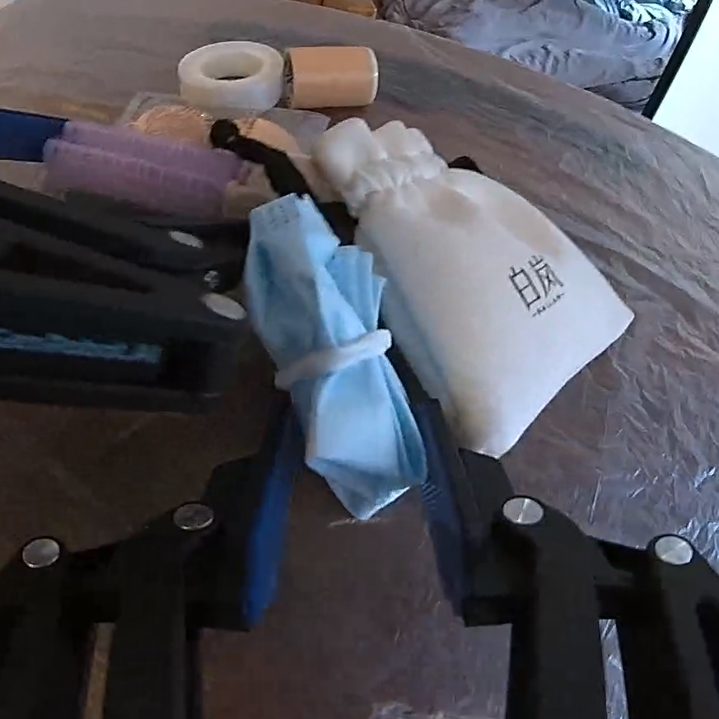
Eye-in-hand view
Is there more horizontal room between the white drawstring pouch and the left edge of the photo than between it and the right edge?

Yes

Would a coin placed midway between the blue face mask and the white drawstring pouch be on the right of the white drawstring pouch in the photo?

No

Scanning the photo from top to bottom, which of the tan cardboard roll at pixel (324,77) or the blue face mask would you reach first?

The tan cardboard roll

If the rule is 'grab the tan cardboard roll unless it is closer to the camera than the blue face mask', should the tan cardboard roll be grabbed?

Yes

If depth keying removed only the more distant of the white drawstring pouch and the tan cardboard roll, would the tan cardboard roll disappear from the picture?

Yes

